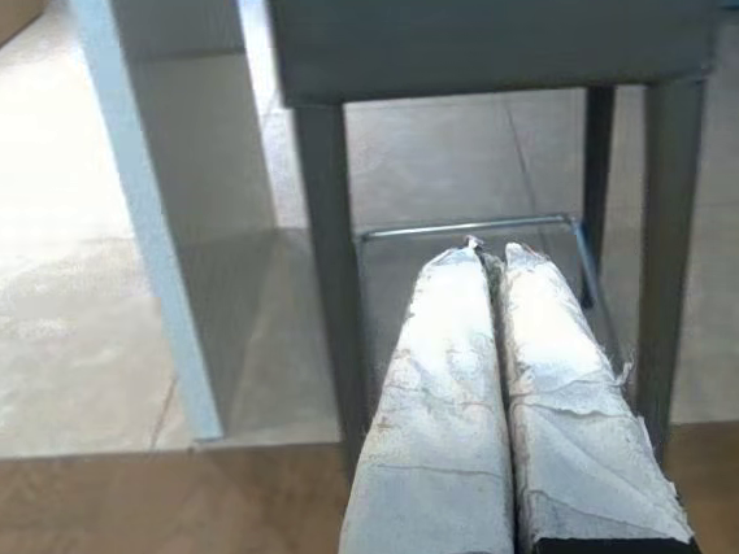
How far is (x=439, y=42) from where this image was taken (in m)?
0.72

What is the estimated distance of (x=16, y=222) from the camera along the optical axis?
1801 mm

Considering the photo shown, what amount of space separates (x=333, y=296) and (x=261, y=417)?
0.43 meters

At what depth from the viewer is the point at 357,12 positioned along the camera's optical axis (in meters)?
0.70

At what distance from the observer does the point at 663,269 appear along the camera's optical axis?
842mm

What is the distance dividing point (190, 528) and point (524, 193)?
1001mm

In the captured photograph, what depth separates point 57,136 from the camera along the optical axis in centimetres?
219.9

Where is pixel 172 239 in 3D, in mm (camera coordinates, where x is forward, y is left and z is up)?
(1006, 232, 43)

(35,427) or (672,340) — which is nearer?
(672,340)

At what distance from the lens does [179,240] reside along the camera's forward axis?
1040mm

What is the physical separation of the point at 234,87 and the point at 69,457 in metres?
0.62

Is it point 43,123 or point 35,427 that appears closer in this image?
point 35,427

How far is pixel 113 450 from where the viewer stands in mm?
1171

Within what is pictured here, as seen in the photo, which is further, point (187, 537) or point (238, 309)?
point (238, 309)

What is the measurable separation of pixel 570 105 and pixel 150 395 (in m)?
1.29

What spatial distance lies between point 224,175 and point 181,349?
1.014 feet

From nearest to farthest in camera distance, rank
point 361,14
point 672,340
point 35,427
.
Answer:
1. point 361,14
2. point 672,340
3. point 35,427

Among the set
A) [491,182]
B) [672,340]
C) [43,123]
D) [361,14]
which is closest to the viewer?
[361,14]

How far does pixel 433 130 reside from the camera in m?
2.05

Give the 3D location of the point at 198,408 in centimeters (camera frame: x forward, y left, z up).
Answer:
(114.9, 23.3, -18.0)

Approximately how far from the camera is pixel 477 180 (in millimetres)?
1803

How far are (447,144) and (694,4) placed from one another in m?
1.27

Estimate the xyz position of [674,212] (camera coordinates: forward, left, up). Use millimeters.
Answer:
(805, -298, 63)
